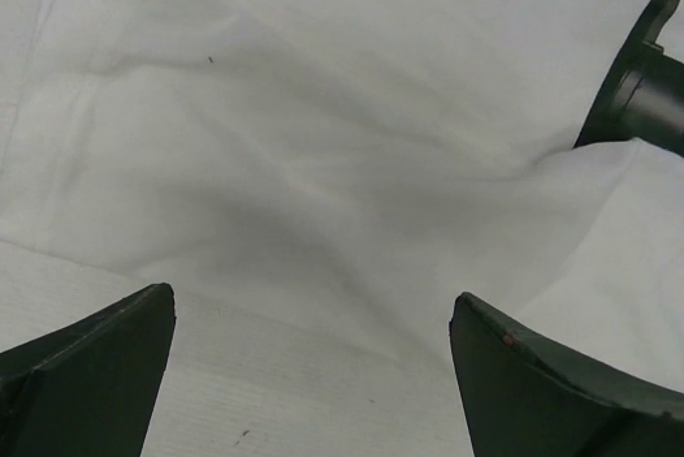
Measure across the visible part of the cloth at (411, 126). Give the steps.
Physical size ≈ 24.7 cm
Edges: (26, 78), (681, 161)
Apparent size = sqrt((681 - 26)^2 + (161 - 78)^2) = 660 px
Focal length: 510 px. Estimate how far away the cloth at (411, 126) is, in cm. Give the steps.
Distance from the camera = focal length * physical size / apparent size = 510 * 24.7 / 660 = 19.1 cm
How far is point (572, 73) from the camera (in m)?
0.190
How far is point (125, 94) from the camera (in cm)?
18.1
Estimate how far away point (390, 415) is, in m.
0.244
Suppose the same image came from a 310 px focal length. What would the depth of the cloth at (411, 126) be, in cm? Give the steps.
Distance from the camera = focal length * physical size / apparent size = 310 * 24.7 / 660 = 11.6 cm
